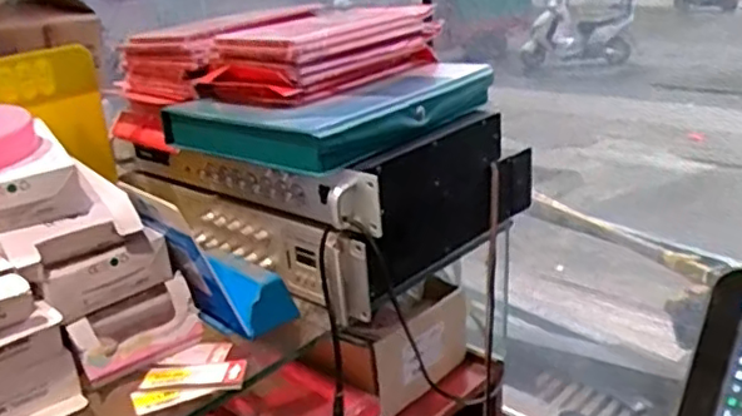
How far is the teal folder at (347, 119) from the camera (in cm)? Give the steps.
Edges: (164, 137), (491, 85)
True size ~ 38.5 cm
Size in the image = sqrt((491 - 164)**2 + (137 - 85)**2) = 331 px
Focal length ~ 730 px
Distance = focal length * true size / size in the image = 730 * 38.5 / 331 = 84.9 cm
